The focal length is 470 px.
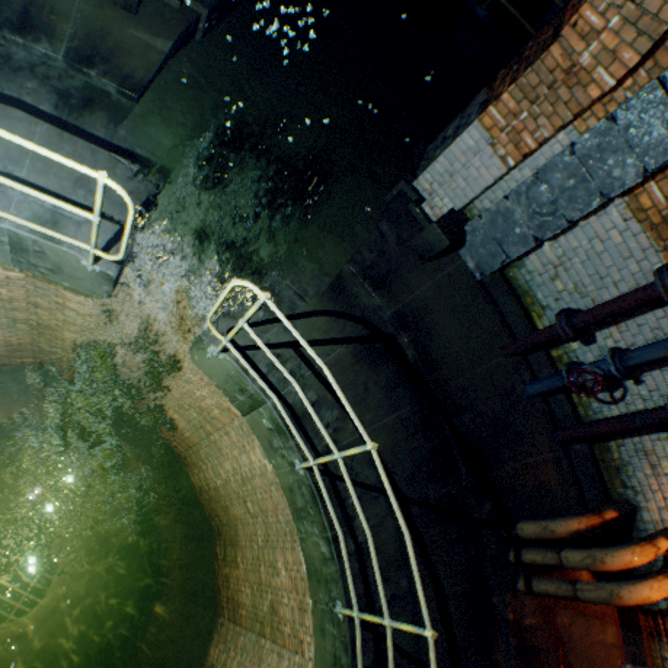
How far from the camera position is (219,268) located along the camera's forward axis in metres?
5.29

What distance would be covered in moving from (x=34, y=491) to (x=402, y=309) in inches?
477

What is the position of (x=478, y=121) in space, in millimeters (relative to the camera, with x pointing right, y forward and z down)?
(1547, 5642, -2297)

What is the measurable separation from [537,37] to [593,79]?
3.84ft

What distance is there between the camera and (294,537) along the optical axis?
573 cm

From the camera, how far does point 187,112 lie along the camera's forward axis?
5.55 meters

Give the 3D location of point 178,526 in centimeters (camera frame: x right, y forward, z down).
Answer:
(-387, 1074, 478)

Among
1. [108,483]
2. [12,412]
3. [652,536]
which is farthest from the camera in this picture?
[108,483]

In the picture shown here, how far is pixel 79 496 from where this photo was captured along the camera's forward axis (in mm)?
12414

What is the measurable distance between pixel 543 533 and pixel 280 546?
3.24m

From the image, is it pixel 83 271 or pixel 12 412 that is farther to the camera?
pixel 12 412

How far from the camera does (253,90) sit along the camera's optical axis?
6.46 meters

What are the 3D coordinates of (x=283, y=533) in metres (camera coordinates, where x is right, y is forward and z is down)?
(-0.70, 6.01, 2.72)

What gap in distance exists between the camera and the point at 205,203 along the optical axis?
17.7 feet

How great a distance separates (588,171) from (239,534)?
22.3 feet

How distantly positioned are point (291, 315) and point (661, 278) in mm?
3506

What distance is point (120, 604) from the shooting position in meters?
11.8

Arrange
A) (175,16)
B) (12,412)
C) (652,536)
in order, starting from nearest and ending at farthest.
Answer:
(652,536) < (175,16) < (12,412)

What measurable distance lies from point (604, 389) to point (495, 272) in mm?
1865

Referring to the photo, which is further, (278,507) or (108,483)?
(108,483)

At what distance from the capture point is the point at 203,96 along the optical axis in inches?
227

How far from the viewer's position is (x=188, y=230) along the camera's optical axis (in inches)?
206
